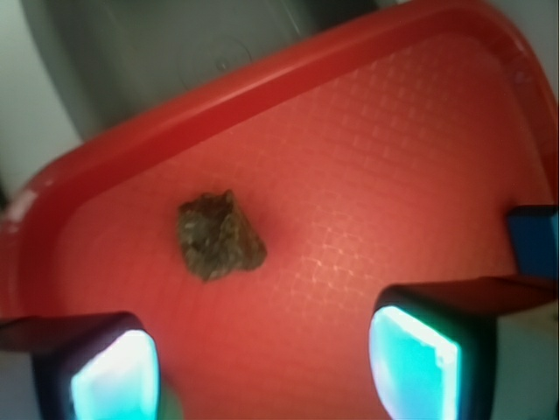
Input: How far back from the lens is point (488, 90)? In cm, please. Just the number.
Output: 14.8
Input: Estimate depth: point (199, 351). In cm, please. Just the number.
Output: 13.6
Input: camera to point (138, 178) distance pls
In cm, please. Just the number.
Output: 13.1
